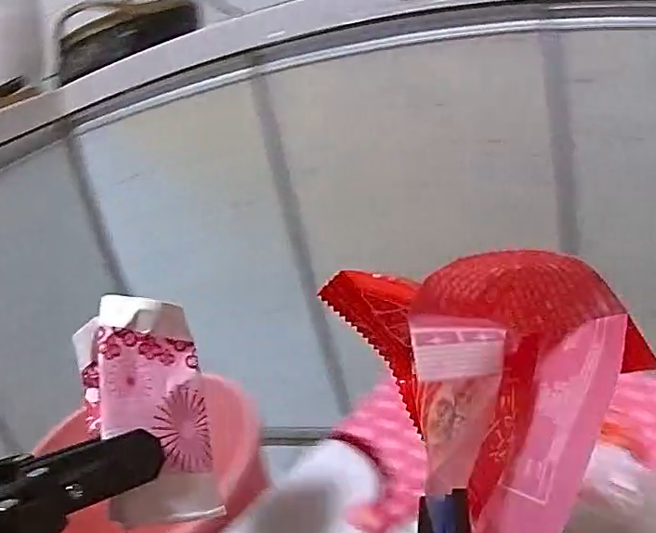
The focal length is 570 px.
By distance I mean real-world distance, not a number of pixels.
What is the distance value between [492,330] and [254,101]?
74.2cm

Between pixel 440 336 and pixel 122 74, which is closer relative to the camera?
pixel 440 336

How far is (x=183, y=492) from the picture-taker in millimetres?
206

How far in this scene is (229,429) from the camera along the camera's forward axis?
0.46 meters

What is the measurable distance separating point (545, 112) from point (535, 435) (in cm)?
65.5

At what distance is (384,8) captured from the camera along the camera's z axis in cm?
68.8

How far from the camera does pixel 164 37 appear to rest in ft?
3.07

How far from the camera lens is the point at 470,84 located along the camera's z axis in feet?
2.31

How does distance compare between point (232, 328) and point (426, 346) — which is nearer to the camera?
point (426, 346)

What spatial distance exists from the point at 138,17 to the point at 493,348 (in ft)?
3.20

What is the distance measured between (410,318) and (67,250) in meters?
0.92

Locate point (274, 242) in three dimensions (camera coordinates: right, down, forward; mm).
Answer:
(-84, -38, 900)

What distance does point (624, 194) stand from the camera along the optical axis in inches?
27.24

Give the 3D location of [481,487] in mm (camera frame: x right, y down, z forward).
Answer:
(35, 51, 121)

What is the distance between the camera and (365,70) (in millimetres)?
741

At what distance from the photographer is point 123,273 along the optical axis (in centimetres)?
102.9

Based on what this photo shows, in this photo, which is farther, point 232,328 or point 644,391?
point 232,328
